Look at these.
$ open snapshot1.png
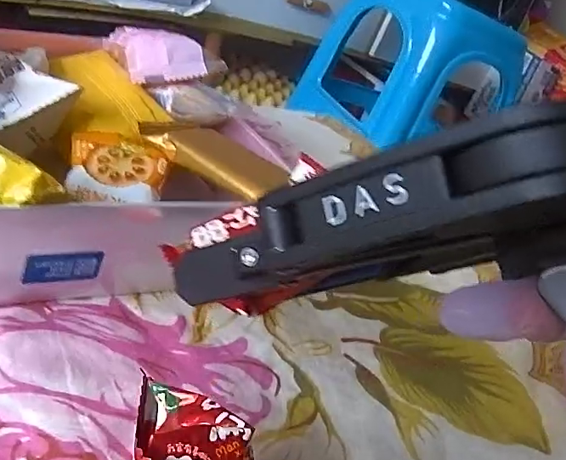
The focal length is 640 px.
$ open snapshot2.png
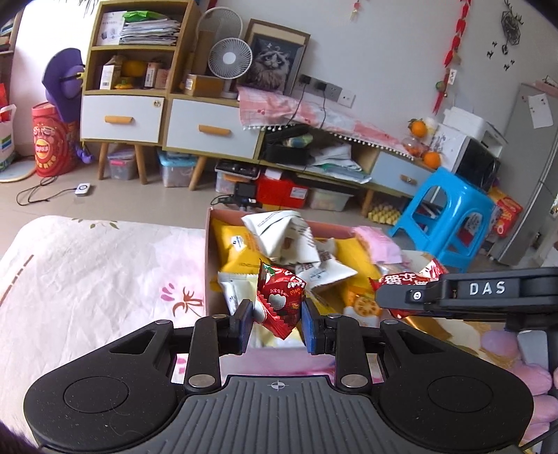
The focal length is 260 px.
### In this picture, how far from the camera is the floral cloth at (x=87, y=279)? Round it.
9in

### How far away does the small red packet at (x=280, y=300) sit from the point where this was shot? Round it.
6in

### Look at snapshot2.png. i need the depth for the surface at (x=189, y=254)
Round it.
12in

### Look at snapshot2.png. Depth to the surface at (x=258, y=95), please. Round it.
36in

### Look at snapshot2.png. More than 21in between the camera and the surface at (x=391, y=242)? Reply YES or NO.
NO

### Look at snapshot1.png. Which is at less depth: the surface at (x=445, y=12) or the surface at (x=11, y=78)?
the surface at (x=11, y=78)

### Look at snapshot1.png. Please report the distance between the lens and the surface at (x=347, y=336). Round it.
12in

